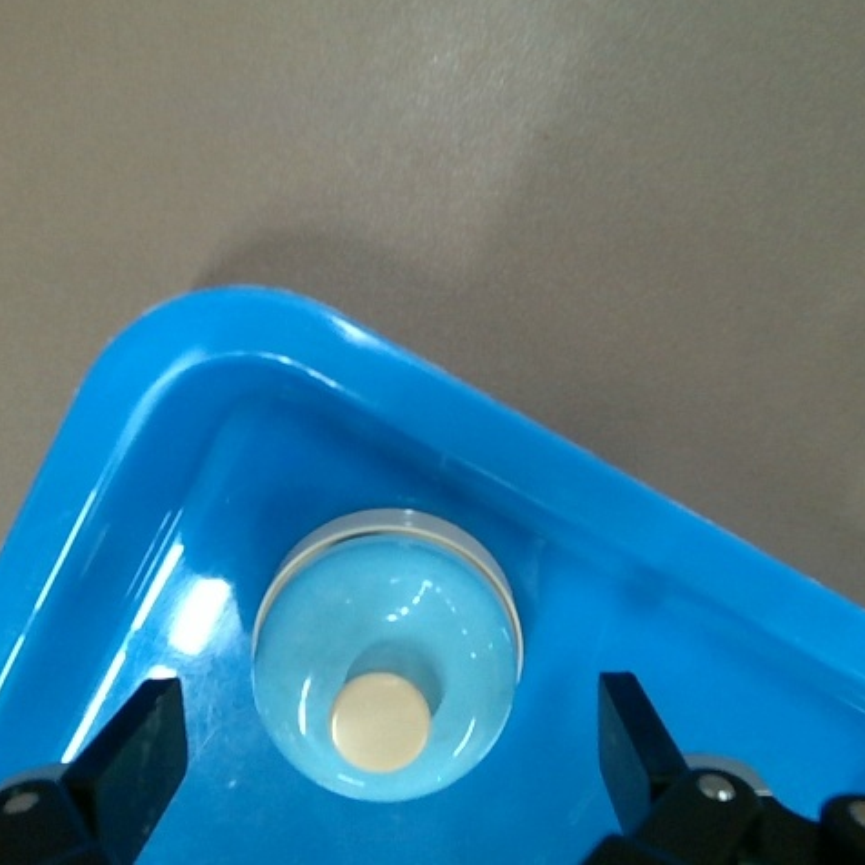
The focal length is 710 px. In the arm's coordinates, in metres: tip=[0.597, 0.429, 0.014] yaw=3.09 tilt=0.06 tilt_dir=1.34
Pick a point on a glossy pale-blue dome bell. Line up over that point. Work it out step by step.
Glossy pale-blue dome bell: at (386, 651)
Going straight down, the gripper lands at: (390, 687)
Error right in the image ≈ 0.001 m
Error up in the image ≈ 0.019 m
Image right, in the arm's axes = (cos(yaw), sin(yaw)) = (cos(3.09), sin(3.09)) = (-0.999, 0.052)
Image up, in the arm's axes = (-sin(yaw), cos(yaw)) = (-0.052, -0.999)
Move = error right × image right + error up × image up = 0.001 × (-0.999, 0.052) + 0.019 × (-0.052, -0.999) = (-0.002, -0.019) m
Target = tip + move = (0.597, 0.429) + (-0.002, -0.019) = (0.595, 0.410) m
Length of the move = √((-0.002)² + (-0.019)²) = 0.019 m
Lined up before moving (within 0.02 m)? 0.019 < 0.02, so yes
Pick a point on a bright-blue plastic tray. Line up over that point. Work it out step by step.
Bright-blue plastic tray: at (69, 538)
Going straight down, the gripper lands at: (390, 687)
Error right in the image ≈ -0.060 m
Error up in the image ≈ 0.044 m
Image right, in the arm's axes = (cos(yaw), sin(yaw)) = (cos(3.09), sin(3.09)) = (-0.999, 0.052)
Image up, in the arm's axes = (-sin(yaw), cos(yaw)) = (-0.052, -0.999)
Move = error right × image right + error up × image up = -0.060 × (-0.999, 0.052) + 0.044 × (-0.052, -0.999) = (0.058, -0.047) m
Target = tip + move = (0.597, 0.429) + (0.058, -0.047) = (0.655, 0.382) m
Length of the move = √(0.058² + (-0.047)²) = 0.075 m
Lined up before moving (within 0.02 m)? 0.075 ≥ 0.02, so no
